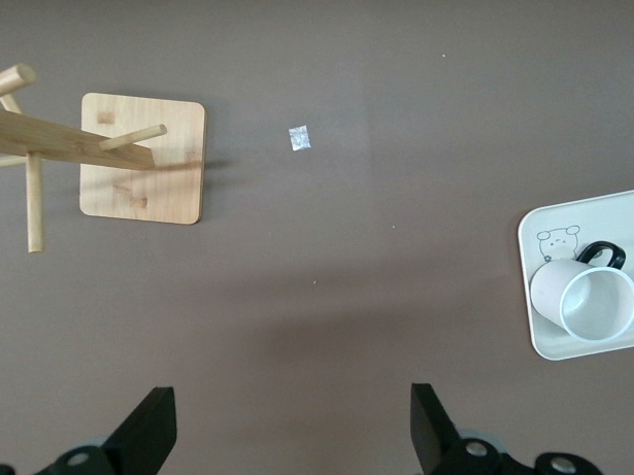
Please tell me the depth of point (567, 75) as seen from the camera. About 20.5in
What distance separates point (121, 19) from point (232, 229)? About 12.0in
In the actual world, point (510, 380) is how far from point (629, 144)? About 14.2in
Depth to point (121, 19), please. About 20.3in
i need the depth for point (142, 278) About 21.8in
From this vantage point, how far off is point (232, 229)? About 21.4in
